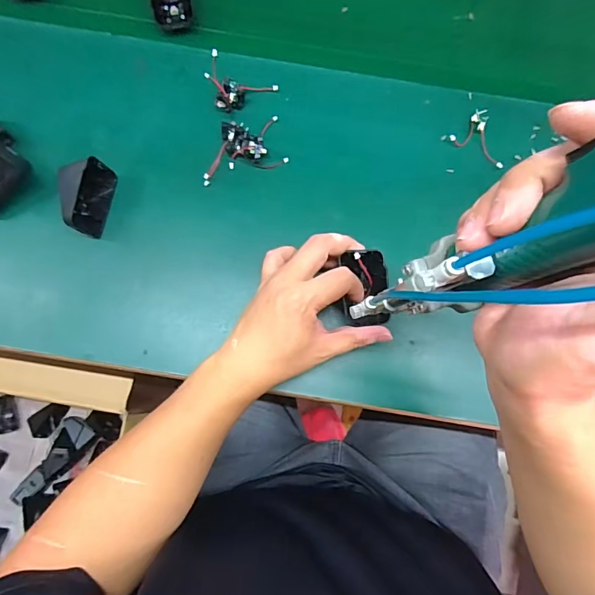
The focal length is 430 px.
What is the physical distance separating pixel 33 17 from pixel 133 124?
16.2 centimetres

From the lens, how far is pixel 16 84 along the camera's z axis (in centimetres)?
44.8

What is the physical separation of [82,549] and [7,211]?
0.321m

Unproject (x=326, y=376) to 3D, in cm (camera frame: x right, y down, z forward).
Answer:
(2.8, 7.8, 42.2)

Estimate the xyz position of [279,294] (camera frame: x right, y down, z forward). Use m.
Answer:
(-0.015, -0.003, 0.359)

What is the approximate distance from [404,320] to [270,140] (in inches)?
9.02

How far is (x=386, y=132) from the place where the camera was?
456 millimetres

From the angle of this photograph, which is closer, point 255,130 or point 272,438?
point 255,130

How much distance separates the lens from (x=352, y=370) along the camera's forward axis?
0.425 m

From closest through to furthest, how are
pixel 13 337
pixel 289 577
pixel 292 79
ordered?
1. pixel 289 577
2. pixel 13 337
3. pixel 292 79

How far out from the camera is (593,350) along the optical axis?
156 mm

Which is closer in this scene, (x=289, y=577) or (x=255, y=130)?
(x=289, y=577)

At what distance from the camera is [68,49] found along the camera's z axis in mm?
449

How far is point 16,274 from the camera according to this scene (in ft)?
1.392

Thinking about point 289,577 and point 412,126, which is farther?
point 412,126

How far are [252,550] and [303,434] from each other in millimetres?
274

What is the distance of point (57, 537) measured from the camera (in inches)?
12.88

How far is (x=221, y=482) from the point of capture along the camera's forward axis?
0.500 meters

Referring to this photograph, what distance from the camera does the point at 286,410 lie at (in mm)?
593

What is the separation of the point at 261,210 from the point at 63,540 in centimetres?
32.7

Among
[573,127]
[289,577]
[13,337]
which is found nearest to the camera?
[573,127]

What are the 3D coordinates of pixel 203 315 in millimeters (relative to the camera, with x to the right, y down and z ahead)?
(-93, 18, 421)

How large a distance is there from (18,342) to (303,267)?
0.937 ft
